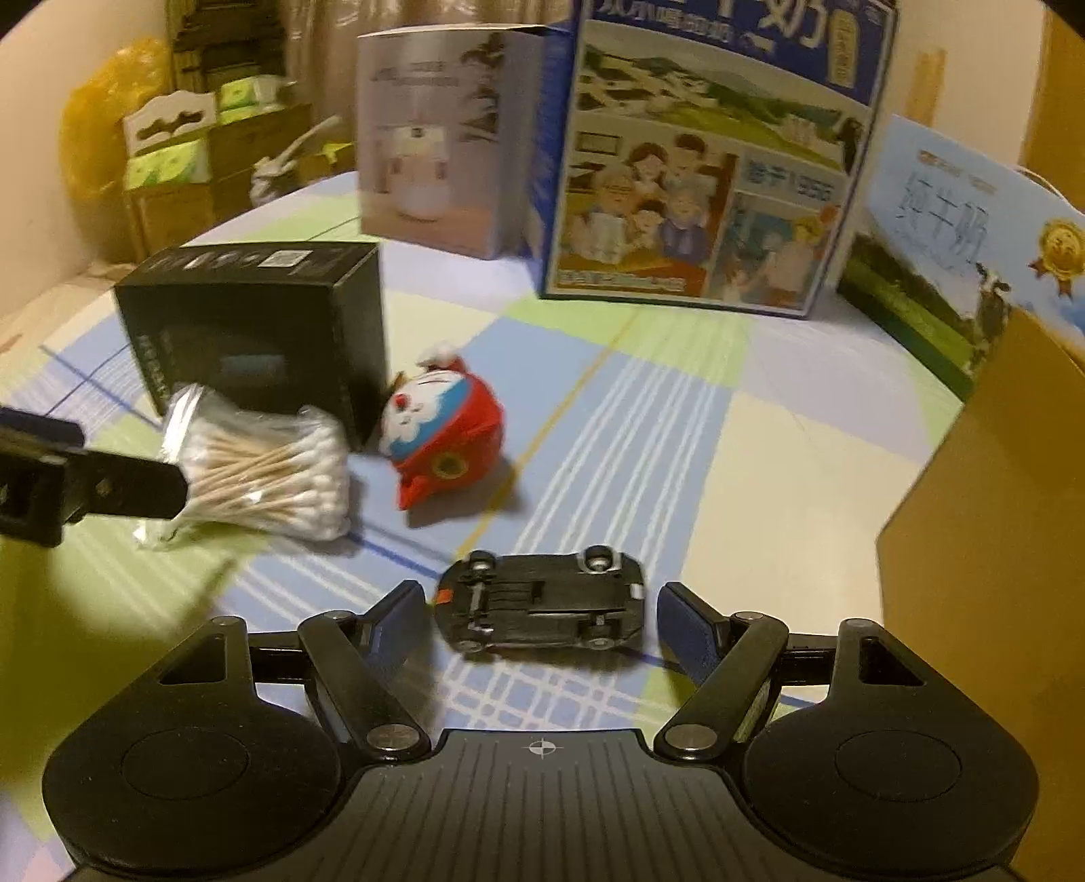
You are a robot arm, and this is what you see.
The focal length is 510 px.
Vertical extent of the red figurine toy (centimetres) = 4.5
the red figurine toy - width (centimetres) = 4.4
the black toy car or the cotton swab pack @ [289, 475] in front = black toy car
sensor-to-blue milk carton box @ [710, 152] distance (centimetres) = 25.7
